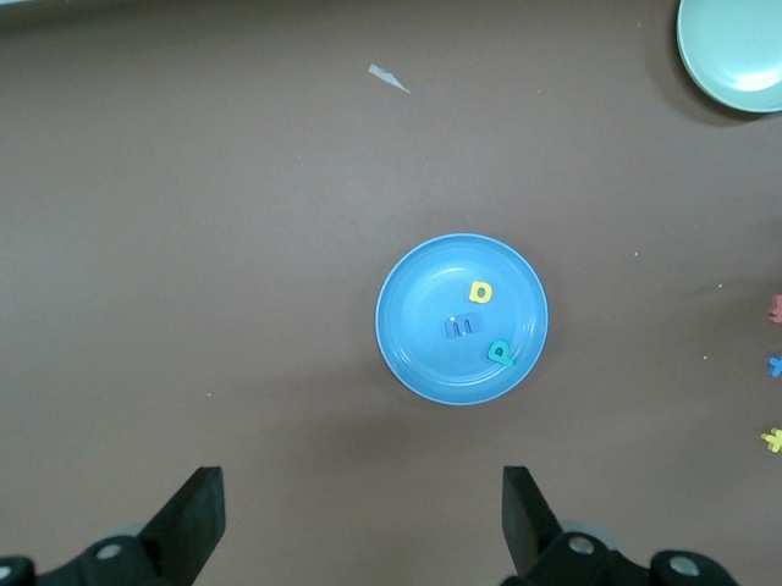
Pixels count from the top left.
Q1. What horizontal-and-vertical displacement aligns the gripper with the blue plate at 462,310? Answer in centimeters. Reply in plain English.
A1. 8.9cm right and 1.3cm up to line up with the blue plate at 462,310.

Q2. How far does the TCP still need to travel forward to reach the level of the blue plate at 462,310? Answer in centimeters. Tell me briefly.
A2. Around 39.4cm forward.

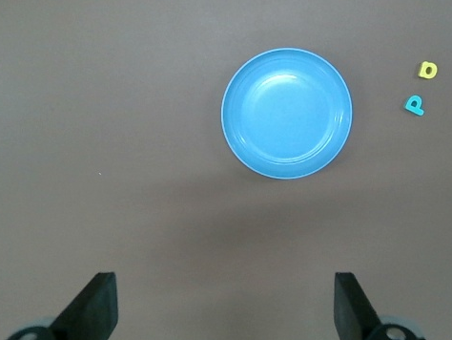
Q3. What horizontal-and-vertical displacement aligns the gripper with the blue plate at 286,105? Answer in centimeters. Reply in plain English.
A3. 6.6cm right and 8.0cm up to line up with the blue plate at 286,105.

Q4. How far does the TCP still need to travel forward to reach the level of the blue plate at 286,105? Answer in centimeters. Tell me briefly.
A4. Around 41.5cm forward.

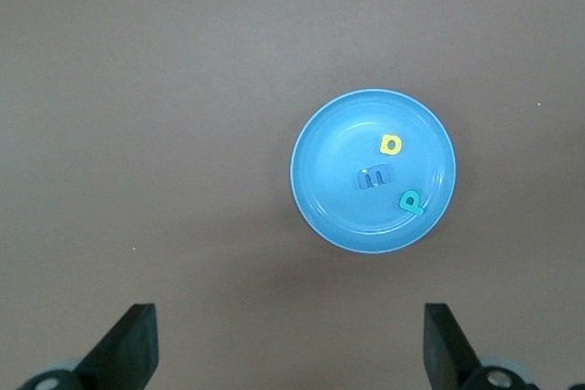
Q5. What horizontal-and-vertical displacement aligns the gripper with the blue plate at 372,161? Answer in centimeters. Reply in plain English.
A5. 7.3cm right and 0.5cm up to line up with the blue plate at 372,161.

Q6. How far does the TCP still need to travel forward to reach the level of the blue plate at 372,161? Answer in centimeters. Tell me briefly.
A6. Around 39.2cm forward.

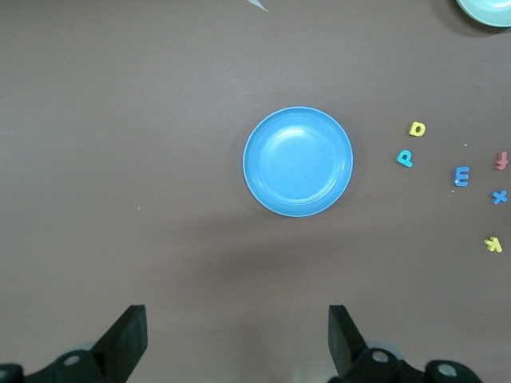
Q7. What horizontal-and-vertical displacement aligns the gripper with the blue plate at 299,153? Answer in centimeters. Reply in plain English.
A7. 8.5cm right and 10.2cm up to line up with the blue plate at 299,153.

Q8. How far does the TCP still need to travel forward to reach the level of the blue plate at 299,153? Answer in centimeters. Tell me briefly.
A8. Around 41.4cm forward.

